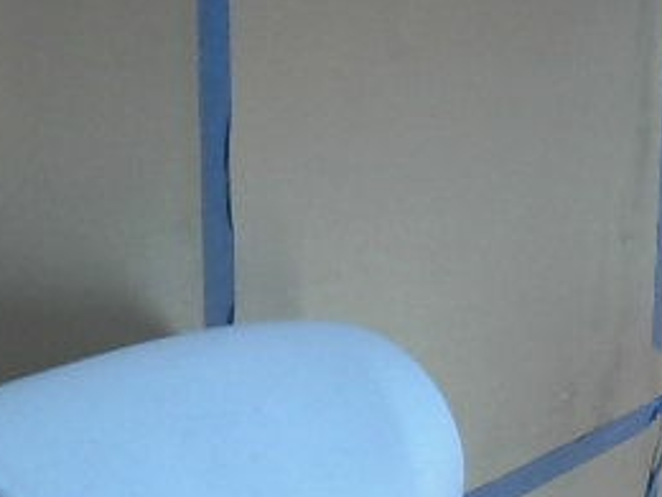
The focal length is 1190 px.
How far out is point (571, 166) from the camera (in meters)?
0.391

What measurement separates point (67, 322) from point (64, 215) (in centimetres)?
2.0

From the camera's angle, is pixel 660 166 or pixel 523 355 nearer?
pixel 523 355

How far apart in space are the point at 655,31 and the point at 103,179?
263 millimetres

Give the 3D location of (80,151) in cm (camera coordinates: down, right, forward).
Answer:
(-1.8, -4.8, 22.6)

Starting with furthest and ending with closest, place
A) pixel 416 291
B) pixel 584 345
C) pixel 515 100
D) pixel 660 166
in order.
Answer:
pixel 660 166 > pixel 584 345 > pixel 515 100 > pixel 416 291

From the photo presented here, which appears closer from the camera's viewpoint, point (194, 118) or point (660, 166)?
point (194, 118)

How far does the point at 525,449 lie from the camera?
14.93 inches

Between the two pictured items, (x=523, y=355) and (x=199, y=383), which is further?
(x=523, y=355)

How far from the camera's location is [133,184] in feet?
0.780

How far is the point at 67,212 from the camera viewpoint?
0.736ft

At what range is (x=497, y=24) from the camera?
1.138ft

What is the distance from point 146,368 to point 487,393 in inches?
7.40

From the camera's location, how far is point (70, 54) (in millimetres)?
223

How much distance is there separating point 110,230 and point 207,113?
0.119 ft

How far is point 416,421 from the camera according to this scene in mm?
220

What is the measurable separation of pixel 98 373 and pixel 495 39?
0.653ft

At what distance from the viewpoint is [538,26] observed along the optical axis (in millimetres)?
366

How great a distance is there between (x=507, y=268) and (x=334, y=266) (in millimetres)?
86

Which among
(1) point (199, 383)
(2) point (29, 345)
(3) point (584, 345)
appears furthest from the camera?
(3) point (584, 345)

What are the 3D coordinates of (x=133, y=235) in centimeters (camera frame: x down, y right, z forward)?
(-0.3, -4.0, 23.8)

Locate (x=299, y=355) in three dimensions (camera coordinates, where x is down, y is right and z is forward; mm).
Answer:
(19, -6, 210)

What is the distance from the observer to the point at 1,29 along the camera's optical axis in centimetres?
21.0
